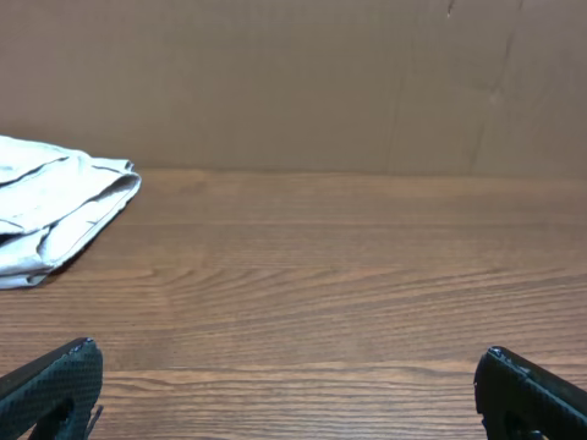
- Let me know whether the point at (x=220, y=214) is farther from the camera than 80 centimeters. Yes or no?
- no
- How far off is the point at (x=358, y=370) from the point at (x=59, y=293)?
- ~26.9 centimeters
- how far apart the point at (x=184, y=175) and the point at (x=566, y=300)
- ~49.6 centimeters
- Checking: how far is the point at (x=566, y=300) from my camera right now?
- ~38.8 centimeters
